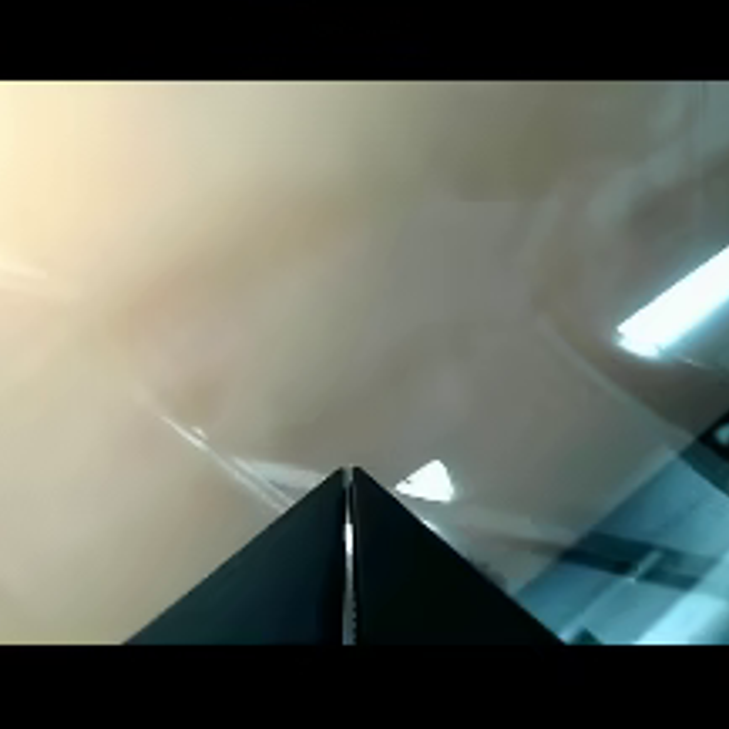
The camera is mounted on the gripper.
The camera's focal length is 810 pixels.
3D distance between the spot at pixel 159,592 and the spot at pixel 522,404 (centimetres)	15.8
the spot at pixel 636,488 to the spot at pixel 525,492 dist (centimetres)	8.2
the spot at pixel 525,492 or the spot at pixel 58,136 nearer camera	spot at pixel 58,136
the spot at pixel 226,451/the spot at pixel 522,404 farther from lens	spot at pixel 522,404
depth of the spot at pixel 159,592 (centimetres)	25.5
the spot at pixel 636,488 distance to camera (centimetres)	39.7
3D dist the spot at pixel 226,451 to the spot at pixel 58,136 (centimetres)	10.5
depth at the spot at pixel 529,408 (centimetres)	33.0
